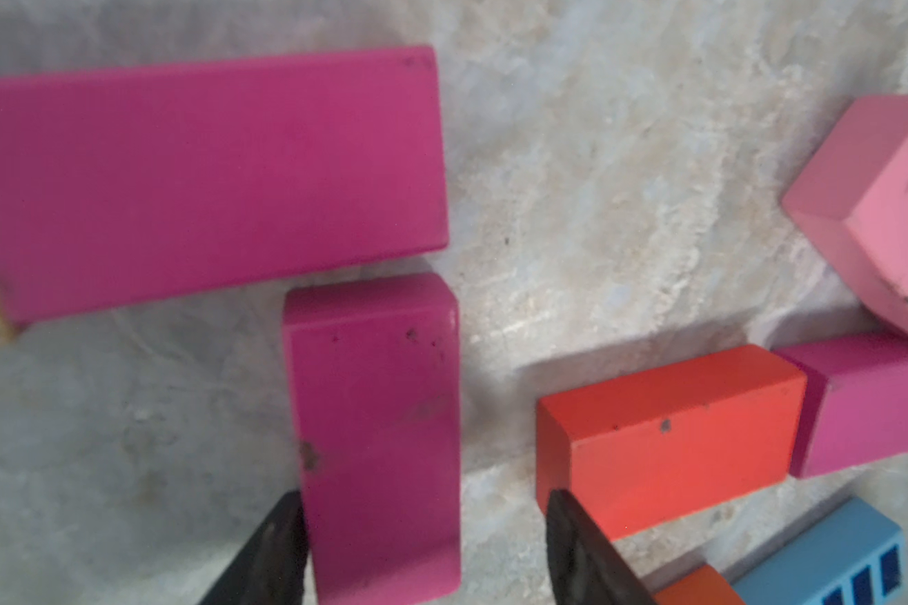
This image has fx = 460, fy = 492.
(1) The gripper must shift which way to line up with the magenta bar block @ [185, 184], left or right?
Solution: left
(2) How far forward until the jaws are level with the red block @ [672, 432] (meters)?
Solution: 0.009
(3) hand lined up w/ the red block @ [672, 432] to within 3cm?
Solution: no
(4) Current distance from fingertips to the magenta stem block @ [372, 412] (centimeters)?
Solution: 3.1
